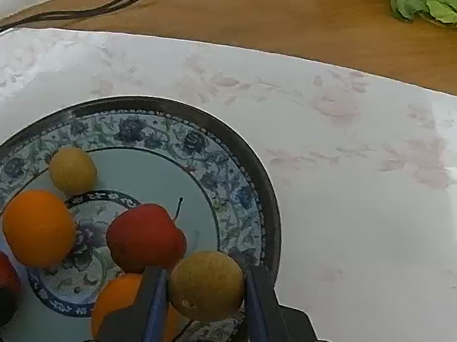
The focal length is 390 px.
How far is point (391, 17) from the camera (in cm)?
28.7
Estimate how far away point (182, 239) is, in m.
0.157
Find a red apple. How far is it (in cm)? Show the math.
Position in the image: (142, 237)
Opposite edges: (115, 261), (174, 222)
Apparent size = √((174 - 115)² + (261 - 222)²) = 71 px
Actual size ≈ 2.9 cm
Distance from the camera = focal length × actual size / apparent size = 390 × 2.9 / 71 = 15.9 cm
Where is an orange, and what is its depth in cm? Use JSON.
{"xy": [37, 223], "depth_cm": 15.5}
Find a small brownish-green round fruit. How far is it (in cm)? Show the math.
Position in the image: (206, 283)
Opposite edges: (206, 251), (206, 321)
Apparent size = 321 - 251 = 70 px
Actual size ≈ 2.2 cm
Distance from the camera = focal length × actual size / apparent size = 390 × 2.2 / 70 = 12.3 cm
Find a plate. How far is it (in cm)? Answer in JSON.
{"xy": [163, 152], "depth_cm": 20.5}
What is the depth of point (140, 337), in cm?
8.5
